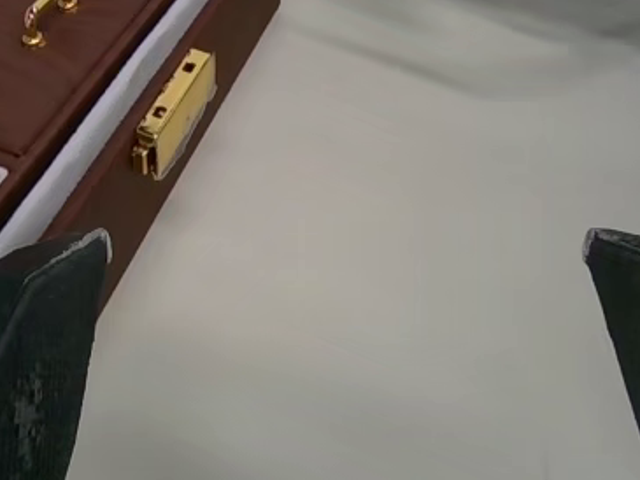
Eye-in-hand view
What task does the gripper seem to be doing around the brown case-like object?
It seems to be handling the brown case, perhaps to open or close it.
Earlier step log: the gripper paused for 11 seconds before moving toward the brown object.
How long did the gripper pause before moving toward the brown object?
It paused for 11 seconds.
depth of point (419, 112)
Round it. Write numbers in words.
twenty-five centimetres
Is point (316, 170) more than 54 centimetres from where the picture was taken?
no
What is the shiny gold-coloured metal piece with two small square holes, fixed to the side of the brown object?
A latch or clasp
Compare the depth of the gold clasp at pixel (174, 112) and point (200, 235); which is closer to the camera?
the gold clasp at pixel (174, 112)
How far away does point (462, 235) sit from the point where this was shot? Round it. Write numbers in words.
twenty-two centimetres
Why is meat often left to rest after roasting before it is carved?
Resting helps the meat keep more of its juices when it is cut.
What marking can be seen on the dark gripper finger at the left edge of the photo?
It has pale, scuffed wear marks on its dark surface.
